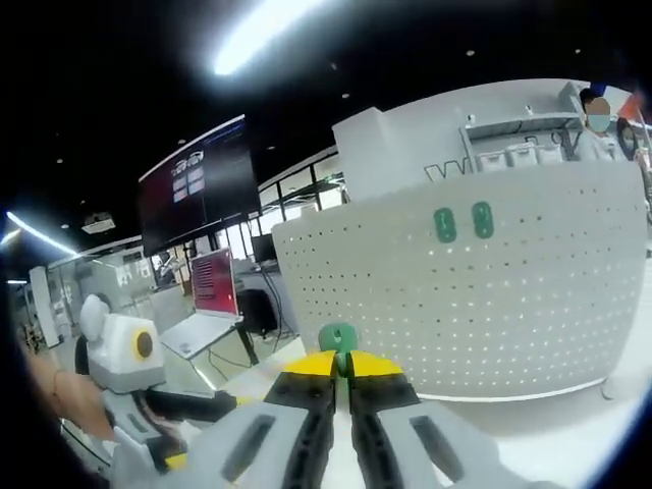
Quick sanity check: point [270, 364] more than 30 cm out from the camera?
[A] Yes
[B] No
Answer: [A]
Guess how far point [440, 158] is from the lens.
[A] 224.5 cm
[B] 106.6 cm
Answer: [A]
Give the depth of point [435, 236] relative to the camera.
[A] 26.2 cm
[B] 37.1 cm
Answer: [A]
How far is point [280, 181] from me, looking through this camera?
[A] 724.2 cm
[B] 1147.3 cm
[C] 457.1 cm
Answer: [C]
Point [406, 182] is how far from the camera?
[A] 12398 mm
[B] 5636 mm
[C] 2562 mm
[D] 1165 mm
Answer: [C]
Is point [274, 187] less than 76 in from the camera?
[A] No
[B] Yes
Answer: [A]
